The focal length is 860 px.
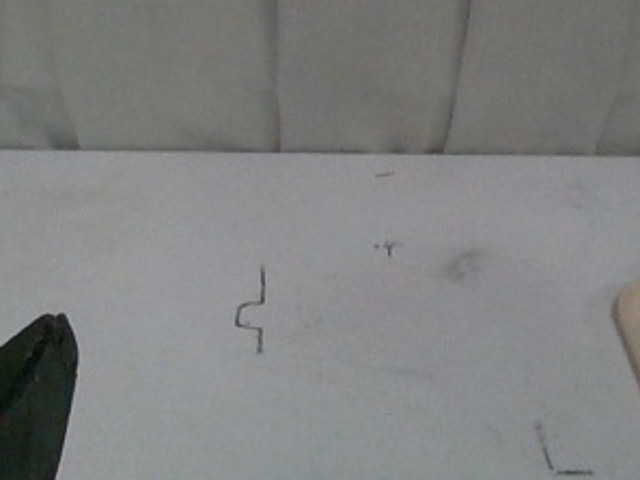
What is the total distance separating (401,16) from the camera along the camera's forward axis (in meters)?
0.524

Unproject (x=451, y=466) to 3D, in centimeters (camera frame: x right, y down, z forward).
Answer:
(6.1, 10.3, 40.9)

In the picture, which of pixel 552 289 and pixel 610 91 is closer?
pixel 552 289

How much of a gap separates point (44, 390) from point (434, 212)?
481 mm

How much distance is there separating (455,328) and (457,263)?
0.182 ft

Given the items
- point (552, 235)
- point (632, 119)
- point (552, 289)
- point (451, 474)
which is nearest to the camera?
point (451, 474)

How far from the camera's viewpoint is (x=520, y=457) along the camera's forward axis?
41.2 centimetres

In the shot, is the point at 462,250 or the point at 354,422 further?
the point at 462,250

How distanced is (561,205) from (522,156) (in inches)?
2.38

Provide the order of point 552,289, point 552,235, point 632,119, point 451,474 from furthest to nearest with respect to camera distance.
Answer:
point 632,119
point 552,235
point 552,289
point 451,474

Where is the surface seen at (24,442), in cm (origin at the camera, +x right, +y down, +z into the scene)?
(-3.0, 2.0, 9.0)

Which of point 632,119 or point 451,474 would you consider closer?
point 451,474

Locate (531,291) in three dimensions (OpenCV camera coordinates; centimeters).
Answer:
(12.3, 2.9, 50.4)

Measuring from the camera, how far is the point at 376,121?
0.589 m

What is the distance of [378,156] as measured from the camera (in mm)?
615

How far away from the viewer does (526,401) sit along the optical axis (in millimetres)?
439

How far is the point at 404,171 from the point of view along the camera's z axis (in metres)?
0.601

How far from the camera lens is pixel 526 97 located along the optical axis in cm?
57.3

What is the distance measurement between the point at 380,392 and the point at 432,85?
0.727 feet

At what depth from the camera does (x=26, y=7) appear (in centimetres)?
53.1

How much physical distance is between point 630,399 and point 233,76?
30.8 cm

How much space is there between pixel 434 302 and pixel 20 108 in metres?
0.314

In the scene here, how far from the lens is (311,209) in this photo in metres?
0.563
